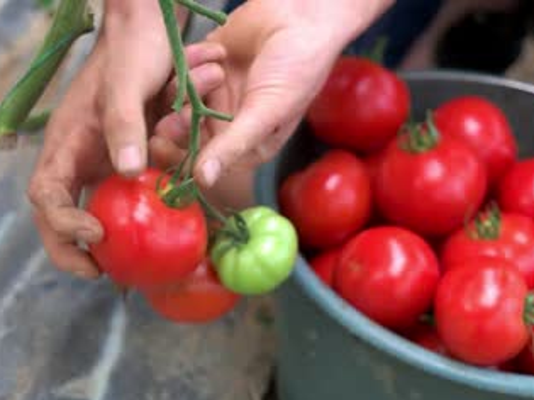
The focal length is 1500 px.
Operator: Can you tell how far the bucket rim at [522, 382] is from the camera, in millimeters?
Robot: ~920 millimeters.
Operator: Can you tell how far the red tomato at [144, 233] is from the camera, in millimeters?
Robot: ~845 millimeters.
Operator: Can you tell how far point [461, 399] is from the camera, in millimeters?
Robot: ~950 millimeters.
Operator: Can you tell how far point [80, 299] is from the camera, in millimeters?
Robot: ~1083 millimeters.
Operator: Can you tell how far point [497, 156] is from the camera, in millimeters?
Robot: ~1085 millimeters.
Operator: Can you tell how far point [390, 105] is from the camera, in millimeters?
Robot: ~1045 millimeters.
